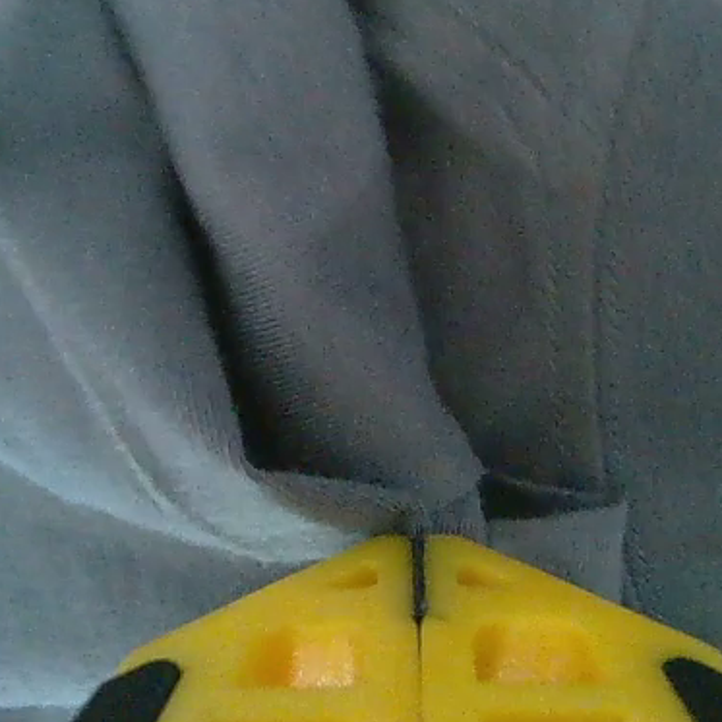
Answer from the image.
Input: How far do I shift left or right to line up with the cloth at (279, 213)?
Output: Left: 1.8 cm
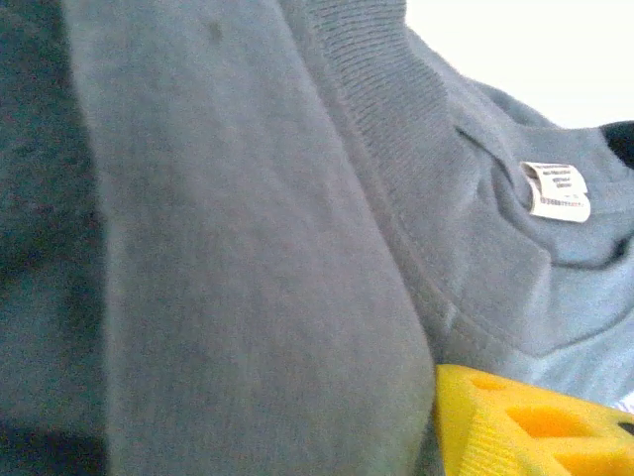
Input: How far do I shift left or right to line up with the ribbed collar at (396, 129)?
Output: Right: 2.1 cm
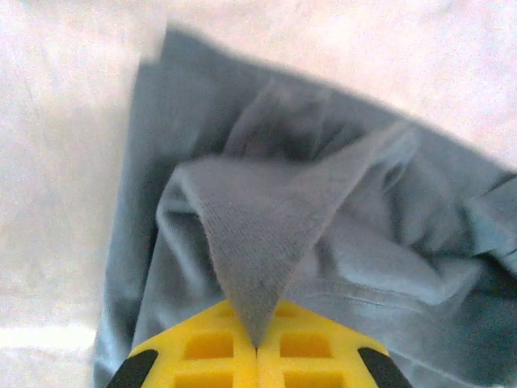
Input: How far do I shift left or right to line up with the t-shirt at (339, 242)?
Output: Right: 4.4 cm
